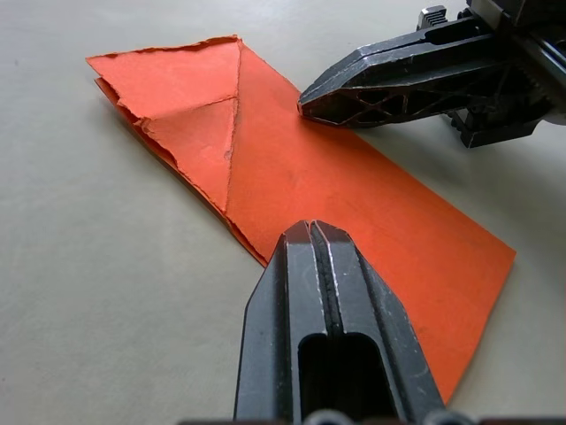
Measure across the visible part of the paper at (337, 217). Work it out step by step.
Actual size ≈ 15.7 cm
Edges: (124, 53), (481, 329)
Size in pixels = √((481 − 124)² + (329 − 53)²) = 451 px
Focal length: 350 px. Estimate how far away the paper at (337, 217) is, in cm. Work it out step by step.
Depth = focal length × actual size ÷ size in pixels = 350 × 15.7 ÷ 451 = 12.2 cm
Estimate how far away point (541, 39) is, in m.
0.11
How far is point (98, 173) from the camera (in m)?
0.11
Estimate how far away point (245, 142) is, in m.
0.12
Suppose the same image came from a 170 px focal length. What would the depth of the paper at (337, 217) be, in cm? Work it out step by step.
Depth = focal length × actual size ÷ size in pixels = 170 × 15.7 ÷ 451 = 5.9 cm
